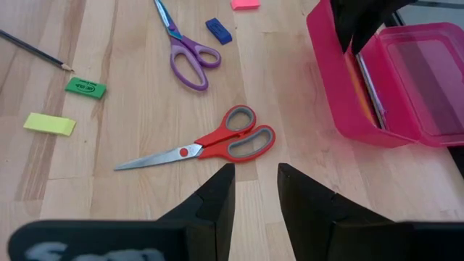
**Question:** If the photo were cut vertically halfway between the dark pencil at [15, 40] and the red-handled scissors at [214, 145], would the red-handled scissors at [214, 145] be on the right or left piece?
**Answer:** Right.

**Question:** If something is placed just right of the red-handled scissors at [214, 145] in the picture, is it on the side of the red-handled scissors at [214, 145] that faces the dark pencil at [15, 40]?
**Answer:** No.

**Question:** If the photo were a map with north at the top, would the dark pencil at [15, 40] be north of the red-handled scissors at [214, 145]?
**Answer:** Yes.

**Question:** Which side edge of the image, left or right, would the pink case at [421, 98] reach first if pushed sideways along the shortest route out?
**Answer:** Right.

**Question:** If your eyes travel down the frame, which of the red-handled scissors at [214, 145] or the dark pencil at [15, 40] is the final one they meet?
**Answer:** The red-handled scissors.

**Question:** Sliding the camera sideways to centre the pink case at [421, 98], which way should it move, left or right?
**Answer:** Right.

